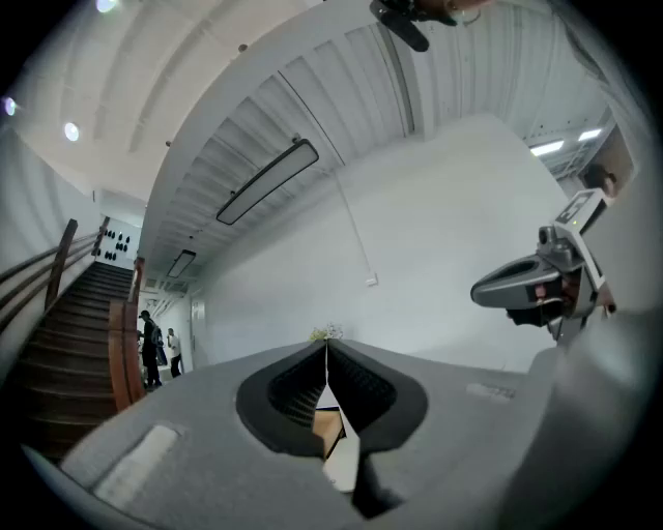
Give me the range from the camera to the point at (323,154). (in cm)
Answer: 145
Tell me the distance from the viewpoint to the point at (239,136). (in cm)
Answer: 104
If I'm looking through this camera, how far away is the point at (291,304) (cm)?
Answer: 151
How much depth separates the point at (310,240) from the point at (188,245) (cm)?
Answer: 56
